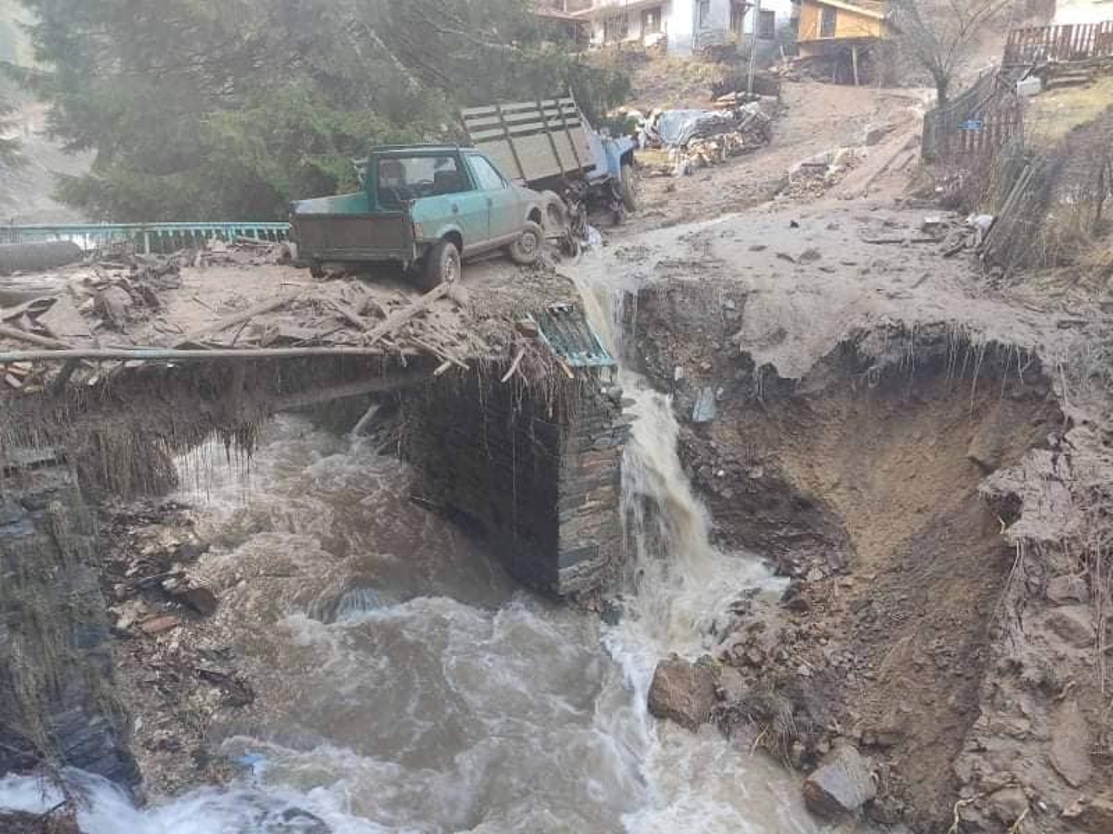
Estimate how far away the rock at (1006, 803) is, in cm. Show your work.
Endpoints: (991, 814), (1025, 794)
Physical span ≈ 29.0 cm
Span in the image = √((1025 − 991)² + (814 − 794)²) = 39 px
Focal length ≈ 780 px
Distance from the camera = focal length × physical span / span in the image = 780 × 29.0 / 39 = 580.0 cm
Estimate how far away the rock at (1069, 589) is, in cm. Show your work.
Endpoints: (1044, 591), (1088, 587)
Physical span ≈ 36.0 cm
Span in the image = √((1088 − 1044)² + (591 − 587)²) = 44 px
Distance from the camera = focal length × physical span / span in the image = 780 × 36.0 / 44 = 638.2 cm
